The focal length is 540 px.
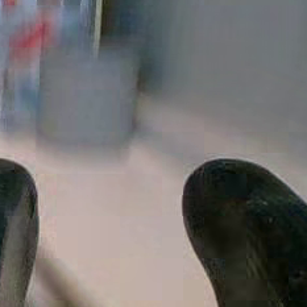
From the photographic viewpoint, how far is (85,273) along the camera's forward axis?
8.95 inches

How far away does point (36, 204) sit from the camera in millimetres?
111

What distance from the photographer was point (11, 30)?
44.2 centimetres

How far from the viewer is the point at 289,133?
0.961 feet

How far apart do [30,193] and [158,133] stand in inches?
12.64

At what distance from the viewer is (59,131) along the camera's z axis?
413 millimetres

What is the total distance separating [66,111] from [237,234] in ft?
1.107

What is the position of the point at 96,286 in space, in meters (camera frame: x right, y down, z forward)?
(-0.024, 0.054, 0.218)

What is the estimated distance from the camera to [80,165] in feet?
1.298

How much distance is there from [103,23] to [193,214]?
42.9cm

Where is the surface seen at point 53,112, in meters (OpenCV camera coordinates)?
(-0.079, -0.032, 0.414)

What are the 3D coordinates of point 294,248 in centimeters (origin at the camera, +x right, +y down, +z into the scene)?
(1.8, 1.2, 7.3)

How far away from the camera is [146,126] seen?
442 millimetres

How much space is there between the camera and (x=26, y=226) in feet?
0.312

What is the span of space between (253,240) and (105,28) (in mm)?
452

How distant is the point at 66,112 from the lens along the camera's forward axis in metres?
0.407
